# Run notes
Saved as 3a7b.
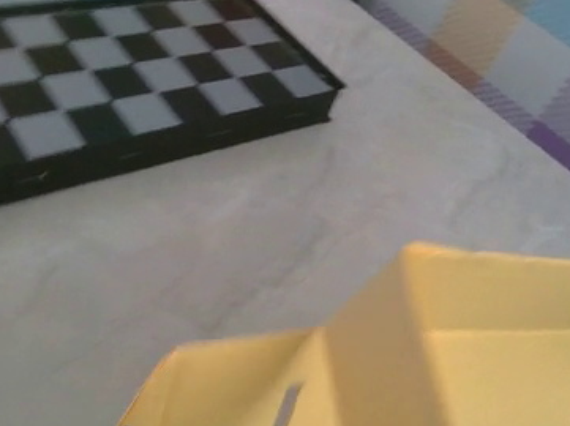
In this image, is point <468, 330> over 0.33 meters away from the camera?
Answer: No
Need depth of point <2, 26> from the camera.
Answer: 0.49 meters
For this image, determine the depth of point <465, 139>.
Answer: 0.66 meters
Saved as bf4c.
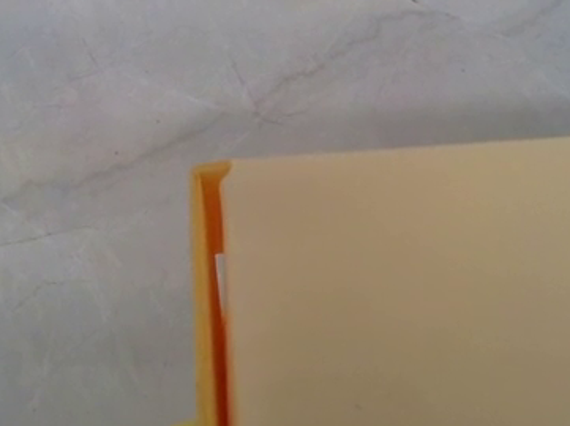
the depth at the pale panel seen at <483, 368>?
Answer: 0.05 meters
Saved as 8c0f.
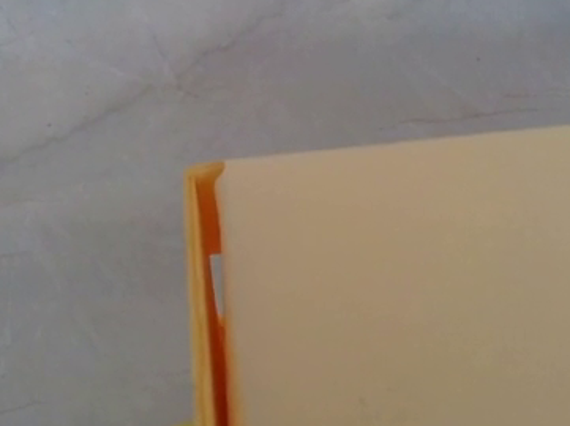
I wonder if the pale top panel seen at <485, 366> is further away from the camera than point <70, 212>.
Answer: No
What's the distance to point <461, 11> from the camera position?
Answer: 0.24 meters
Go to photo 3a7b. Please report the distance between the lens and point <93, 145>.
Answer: 0.43 meters
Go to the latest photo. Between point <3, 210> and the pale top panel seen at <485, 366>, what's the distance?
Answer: 0.15 meters
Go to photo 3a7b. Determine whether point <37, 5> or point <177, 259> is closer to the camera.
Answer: Point <177, 259>
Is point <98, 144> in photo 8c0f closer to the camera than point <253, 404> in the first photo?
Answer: No
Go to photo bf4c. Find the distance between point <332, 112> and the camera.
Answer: 0.19 meters
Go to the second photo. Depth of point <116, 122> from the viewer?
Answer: 0.18 meters
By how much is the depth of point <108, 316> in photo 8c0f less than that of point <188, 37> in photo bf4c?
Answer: 0.04 meters
